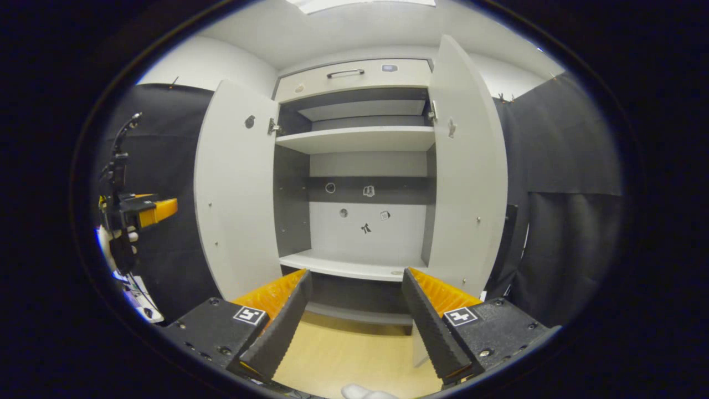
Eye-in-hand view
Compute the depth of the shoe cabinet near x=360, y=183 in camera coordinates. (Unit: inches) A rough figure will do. 25 inches.
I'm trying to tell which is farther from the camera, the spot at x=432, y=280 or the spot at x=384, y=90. The spot at x=384, y=90.
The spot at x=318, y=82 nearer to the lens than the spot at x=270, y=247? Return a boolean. True
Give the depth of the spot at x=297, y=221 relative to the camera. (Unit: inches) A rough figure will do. 24 inches.
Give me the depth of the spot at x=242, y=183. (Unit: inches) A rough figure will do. 14 inches.
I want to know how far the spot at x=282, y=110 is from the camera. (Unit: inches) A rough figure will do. 17 inches.
